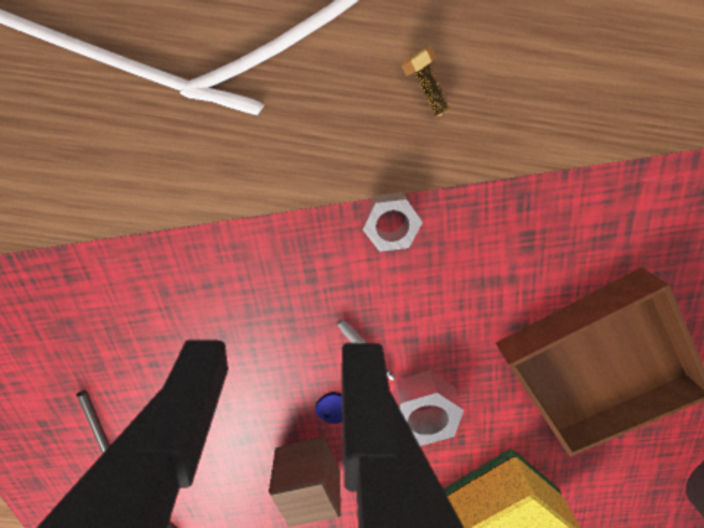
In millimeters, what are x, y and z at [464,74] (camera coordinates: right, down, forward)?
(51, -87, 189)

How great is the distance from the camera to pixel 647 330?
25.1 cm

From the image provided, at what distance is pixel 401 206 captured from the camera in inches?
7.84

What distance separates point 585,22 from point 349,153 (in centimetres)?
11.5

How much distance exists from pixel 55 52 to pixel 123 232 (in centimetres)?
8.8

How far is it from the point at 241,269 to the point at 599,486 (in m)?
0.308

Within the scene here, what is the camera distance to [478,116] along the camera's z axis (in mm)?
197

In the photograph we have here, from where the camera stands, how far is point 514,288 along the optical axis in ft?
0.780

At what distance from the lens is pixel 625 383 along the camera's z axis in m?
0.268

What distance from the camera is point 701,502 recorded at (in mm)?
304

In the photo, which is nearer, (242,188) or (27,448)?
(242,188)

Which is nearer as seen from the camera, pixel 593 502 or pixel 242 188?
pixel 242 188

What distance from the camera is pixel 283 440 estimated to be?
0.929 ft

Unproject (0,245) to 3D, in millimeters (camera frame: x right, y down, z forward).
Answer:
(-194, -10, 212)

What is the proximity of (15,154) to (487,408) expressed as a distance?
311 millimetres

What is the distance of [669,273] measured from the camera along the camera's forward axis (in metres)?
0.238
